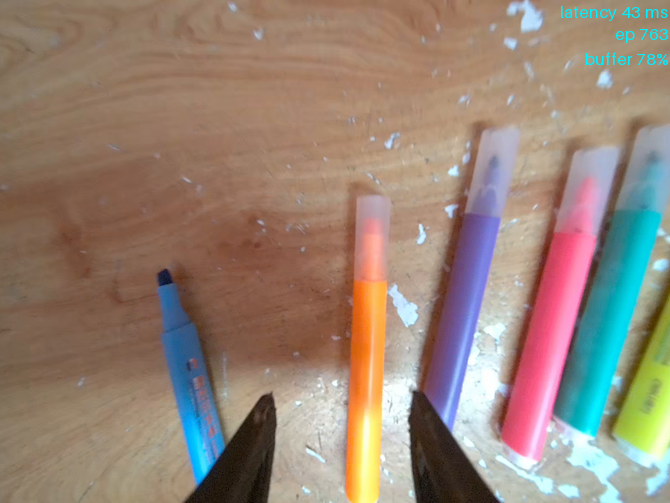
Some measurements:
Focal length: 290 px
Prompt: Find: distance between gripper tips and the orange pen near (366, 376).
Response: 1.5 inches

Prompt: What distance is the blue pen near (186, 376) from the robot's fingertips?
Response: 3.0 inches

